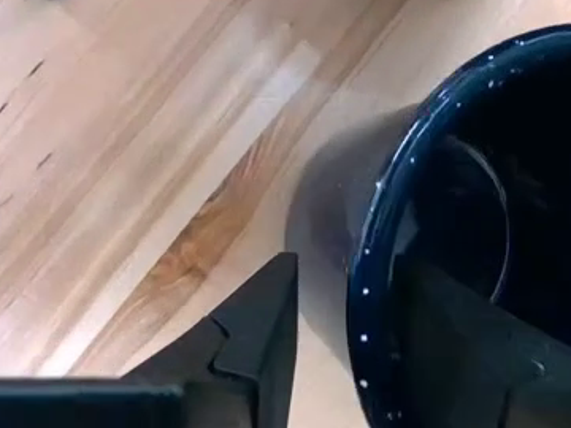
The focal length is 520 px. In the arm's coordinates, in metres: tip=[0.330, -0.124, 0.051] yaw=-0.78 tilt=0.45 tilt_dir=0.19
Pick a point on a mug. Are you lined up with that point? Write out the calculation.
Mug: pixel (462, 336)
Spot straight below the gripper: (282, 247)
Offset right in the picture ≈ 0.000 m
Offset up in the picture ≈ -0.001 m
Picture right, in the arm's axes = (cos(yaw), sin(yaw)) = (cos(-0.78), sin(-0.78)) = (0.711, -0.703)
Picture up, in the arm's axes = (-sin(yaw), cos(yaw)) = (0.703, 0.711)
Move = offset right * picture right + offset up * picture up = 0.000 * (0.711, -0.703) + (-0.001) * (0.703, 0.711) = (-0.001, -0.001) m
Target = tip + move = (0.330, -0.124) + (-0.001, -0.001) = (0.329, -0.125) m
Distance to move = sqrt((-0.001)^2 + (-0.001)^2) = 0.001 m
Lined up (within 0.02 m)? 0.001 < 0.02, so yes
